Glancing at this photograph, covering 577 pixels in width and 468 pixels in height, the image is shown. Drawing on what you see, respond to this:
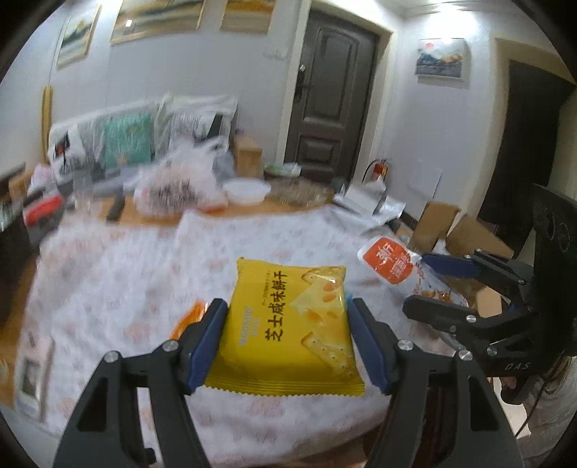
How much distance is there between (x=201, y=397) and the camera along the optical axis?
0.606 ft

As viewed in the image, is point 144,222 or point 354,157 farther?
point 354,157

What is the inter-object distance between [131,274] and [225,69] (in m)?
1.724

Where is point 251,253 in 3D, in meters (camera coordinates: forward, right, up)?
(0.426, -0.072, -0.018)

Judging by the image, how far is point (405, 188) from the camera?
186.7 cm

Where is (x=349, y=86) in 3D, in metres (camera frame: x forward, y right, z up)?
(1.809, 0.647, 1.638)

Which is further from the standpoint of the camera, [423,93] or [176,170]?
[423,93]

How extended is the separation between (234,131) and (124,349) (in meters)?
1.700

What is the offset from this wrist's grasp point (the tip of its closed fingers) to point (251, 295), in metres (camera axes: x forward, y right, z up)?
(-0.009, -0.020, 0.006)

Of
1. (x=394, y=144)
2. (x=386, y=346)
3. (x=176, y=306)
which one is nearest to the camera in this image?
(x=386, y=346)

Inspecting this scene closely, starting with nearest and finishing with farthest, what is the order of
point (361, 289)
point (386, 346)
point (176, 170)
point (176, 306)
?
point (386, 346) < point (176, 306) < point (361, 289) < point (176, 170)

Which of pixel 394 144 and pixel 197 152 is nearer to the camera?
pixel 197 152

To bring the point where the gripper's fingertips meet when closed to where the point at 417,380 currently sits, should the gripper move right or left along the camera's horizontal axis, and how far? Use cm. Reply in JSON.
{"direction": "right", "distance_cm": 4.4}

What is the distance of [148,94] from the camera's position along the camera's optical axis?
1.163 metres

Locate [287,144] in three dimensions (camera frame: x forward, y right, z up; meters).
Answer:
(2.021, -0.003, 0.975)

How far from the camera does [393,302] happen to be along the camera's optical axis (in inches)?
14.09

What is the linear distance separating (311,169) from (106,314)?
89.70 inches

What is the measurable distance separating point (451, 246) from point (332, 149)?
6.838ft

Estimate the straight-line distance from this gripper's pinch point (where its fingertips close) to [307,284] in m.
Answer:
0.015

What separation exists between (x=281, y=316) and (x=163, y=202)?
46.6 centimetres

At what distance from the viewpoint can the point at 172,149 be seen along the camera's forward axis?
132.6 cm

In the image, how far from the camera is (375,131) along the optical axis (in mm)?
1951

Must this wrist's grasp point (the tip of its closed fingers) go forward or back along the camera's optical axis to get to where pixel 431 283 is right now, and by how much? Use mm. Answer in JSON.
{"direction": "forward", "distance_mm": 29}

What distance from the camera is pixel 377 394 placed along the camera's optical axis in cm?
21.3

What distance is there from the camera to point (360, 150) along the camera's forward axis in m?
2.225

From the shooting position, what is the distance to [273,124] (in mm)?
1676

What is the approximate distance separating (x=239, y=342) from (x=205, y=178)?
48.1cm
